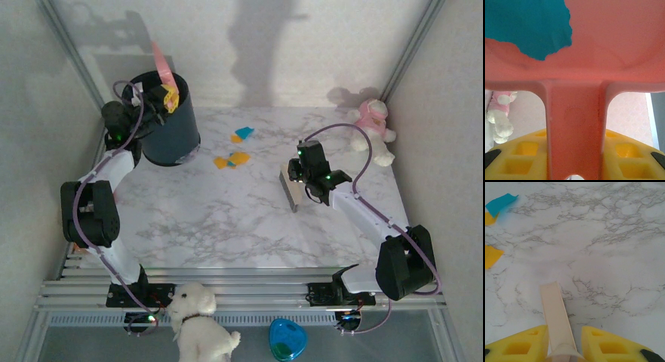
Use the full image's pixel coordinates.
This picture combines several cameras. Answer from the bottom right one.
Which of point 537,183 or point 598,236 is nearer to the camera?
point 598,236

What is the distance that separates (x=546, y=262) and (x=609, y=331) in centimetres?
15.4

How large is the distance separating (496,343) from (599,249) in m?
0.239

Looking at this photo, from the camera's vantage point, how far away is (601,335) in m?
0.078

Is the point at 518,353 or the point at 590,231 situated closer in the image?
the point at 518,353

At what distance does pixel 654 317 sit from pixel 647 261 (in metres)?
0.090

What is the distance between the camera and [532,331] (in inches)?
3.17

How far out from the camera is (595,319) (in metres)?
0.240

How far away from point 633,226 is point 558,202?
0.519 ft

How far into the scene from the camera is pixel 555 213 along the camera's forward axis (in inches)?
12.53

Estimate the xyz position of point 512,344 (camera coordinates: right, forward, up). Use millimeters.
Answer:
(-28, 69, -33)

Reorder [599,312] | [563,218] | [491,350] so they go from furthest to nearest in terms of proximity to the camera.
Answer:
[563,218]
[599,312]
[491,350]

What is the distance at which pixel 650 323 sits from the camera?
0.231 metres

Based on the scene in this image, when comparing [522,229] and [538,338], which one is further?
[522,229]

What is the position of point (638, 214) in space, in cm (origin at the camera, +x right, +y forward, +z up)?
(11.7, 29.9, 10.7)

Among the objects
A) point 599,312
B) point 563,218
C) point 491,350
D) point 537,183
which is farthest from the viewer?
point 537,183

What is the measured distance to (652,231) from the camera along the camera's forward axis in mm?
283

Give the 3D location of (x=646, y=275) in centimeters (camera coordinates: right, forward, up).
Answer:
(11.3, 25.7, -0.5)

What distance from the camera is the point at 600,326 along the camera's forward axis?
235mm

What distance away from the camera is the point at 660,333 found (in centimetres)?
22.6

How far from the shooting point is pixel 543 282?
0.268 metres

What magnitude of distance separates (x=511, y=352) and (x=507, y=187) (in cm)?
39.6

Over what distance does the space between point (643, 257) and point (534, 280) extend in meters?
0.187
